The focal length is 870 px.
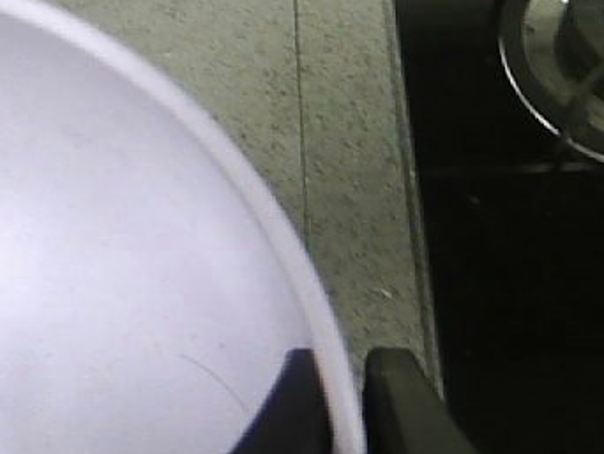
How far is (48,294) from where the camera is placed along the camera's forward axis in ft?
0.535

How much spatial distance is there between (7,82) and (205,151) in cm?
3.4

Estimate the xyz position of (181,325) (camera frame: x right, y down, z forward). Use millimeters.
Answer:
(-21, 17, 153)

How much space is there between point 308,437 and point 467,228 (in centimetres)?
36.4

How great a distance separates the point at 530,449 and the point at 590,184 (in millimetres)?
147

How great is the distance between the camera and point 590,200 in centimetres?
45.0

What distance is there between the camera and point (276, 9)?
1.754 ft

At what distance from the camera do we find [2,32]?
0.131 m

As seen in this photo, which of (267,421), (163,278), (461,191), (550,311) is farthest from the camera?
(461,191)

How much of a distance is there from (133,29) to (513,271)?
0.268m

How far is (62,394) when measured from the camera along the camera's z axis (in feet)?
0.542

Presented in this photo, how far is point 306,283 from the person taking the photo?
4.45 inches

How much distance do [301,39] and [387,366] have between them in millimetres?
431

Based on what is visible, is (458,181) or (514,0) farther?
(514,0)

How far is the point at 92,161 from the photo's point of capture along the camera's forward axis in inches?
5.80

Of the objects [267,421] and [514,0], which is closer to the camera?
[267,421]

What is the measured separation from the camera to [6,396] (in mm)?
169

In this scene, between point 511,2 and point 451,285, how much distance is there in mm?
189

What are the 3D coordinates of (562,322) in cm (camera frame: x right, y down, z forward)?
(12.5, 4.6, 41.7)

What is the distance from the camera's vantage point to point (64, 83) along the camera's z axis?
13.7cm

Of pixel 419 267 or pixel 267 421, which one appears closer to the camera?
pixel 267 421

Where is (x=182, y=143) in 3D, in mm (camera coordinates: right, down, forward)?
(-19, -13, 138)

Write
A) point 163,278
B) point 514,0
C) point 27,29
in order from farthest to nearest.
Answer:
point 514,0 → point 163,278 → point 27,29
